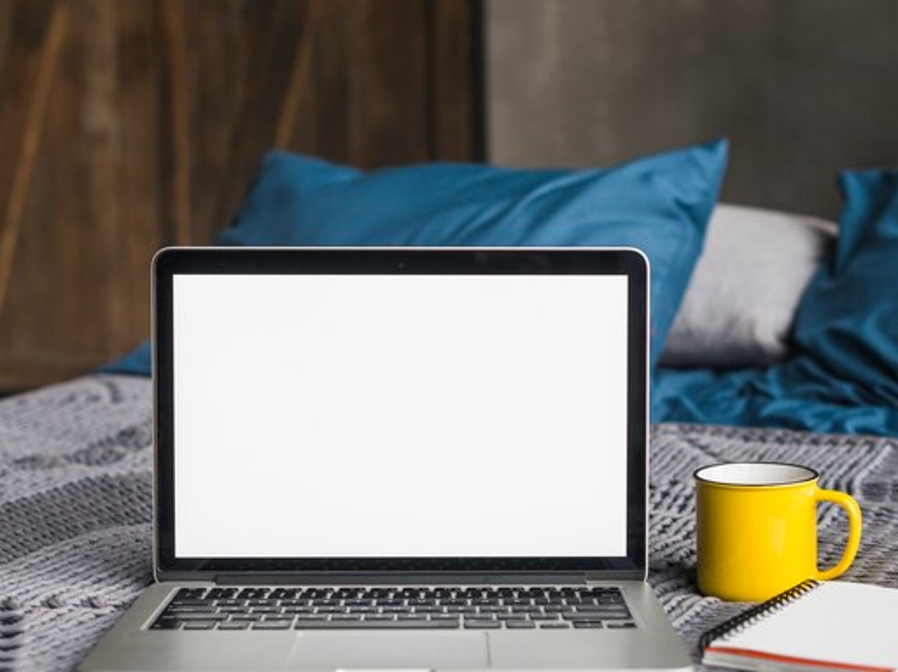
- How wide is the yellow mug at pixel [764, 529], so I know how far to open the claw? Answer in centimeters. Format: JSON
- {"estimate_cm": 8.7}
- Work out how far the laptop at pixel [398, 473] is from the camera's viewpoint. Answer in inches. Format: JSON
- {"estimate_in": 55.0}
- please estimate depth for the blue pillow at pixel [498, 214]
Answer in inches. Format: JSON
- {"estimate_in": 89.5}
